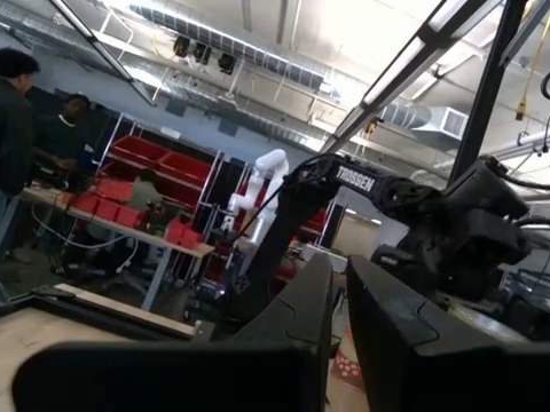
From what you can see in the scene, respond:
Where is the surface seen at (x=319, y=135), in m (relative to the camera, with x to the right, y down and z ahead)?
(0.573, -0.896, 4.710)

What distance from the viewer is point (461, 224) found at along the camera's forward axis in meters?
0.38

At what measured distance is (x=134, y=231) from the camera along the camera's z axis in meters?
2.69

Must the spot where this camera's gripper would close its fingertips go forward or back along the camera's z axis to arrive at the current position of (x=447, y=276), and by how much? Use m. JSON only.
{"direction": "forward", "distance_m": 0.243}

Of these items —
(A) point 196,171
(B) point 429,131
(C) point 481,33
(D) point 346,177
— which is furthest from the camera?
(A) point 196,171

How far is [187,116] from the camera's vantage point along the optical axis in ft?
16.23

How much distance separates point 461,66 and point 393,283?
3.42 meters

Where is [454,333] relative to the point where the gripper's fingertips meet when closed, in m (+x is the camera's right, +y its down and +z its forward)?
(0.009, 0.001, -0.049)

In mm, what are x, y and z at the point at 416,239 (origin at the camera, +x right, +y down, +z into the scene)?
(169, 40, 427)

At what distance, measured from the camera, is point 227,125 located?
4.93 meters

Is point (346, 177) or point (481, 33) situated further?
point (481, 33)

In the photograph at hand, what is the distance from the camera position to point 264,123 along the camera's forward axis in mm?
4814

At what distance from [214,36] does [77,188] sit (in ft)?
6.05

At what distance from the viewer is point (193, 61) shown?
13.975 feet

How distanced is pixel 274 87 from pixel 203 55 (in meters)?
0.86

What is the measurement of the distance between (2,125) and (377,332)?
93.11 inches

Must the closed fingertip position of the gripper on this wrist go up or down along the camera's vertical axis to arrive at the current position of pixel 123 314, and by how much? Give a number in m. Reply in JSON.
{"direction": "down", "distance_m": 0.217}

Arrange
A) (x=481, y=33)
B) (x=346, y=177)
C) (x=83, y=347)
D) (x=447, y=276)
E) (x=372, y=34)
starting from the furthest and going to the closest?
(x=372, y=34) > (x=481, y=33) > (x=346, y=177) > (x=447, y=276) > (x=83, y=347)

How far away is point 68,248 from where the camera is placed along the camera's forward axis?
123.39 inches

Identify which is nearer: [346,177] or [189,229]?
[346,177]

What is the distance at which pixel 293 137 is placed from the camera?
4766mm

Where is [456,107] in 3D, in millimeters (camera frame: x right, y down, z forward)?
(1742, -950, 3402)

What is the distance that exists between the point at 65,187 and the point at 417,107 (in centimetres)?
300.2

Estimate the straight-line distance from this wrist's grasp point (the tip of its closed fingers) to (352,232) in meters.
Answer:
3.88

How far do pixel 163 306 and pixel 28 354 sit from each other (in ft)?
9.25

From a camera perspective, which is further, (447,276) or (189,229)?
(189,229)

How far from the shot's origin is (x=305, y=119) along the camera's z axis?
173.46 inches
